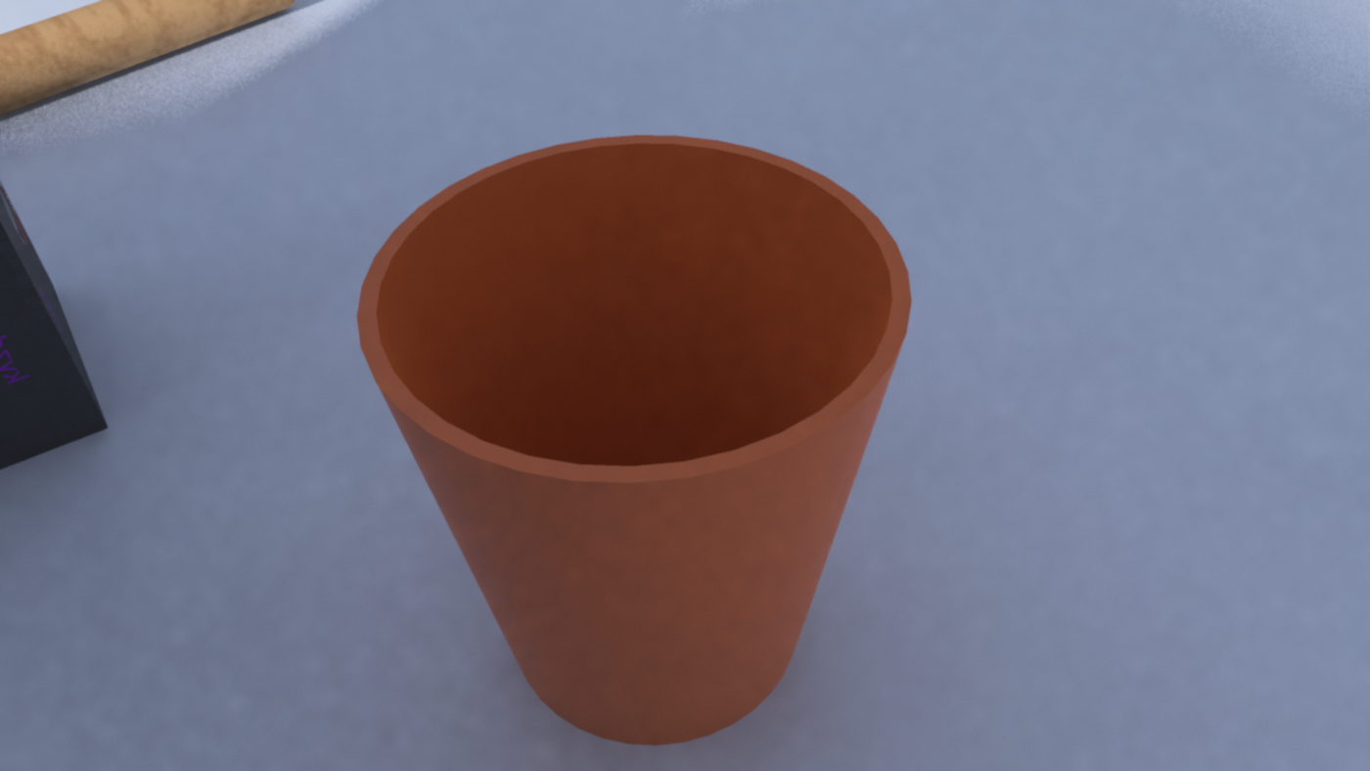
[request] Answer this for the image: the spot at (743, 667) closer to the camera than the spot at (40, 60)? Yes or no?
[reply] yes
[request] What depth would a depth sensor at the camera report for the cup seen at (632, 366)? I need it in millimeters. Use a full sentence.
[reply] Measured from the camera, the cup seen at (632, 366) is 242 millimetres away.
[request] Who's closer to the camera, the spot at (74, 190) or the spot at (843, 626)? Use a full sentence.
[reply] The nearer to the camera, of the spot at (74, 190) and the spot at (843, 626), is the spot at (843, 626).
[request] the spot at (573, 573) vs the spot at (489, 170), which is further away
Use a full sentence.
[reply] When the spot at (573, 573) and the spot at (489, 170) are compared by camera distance, the farther is the spot at (489, 170).
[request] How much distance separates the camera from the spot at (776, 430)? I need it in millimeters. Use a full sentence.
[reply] Along the camera's viewing axis, the spot at (776, 430) is 236 millimetres out.
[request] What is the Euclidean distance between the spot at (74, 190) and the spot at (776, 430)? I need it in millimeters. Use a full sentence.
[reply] The straight-line distance between the spot at (74, 190) and the spot at (776, 430) is 269 millimetres.
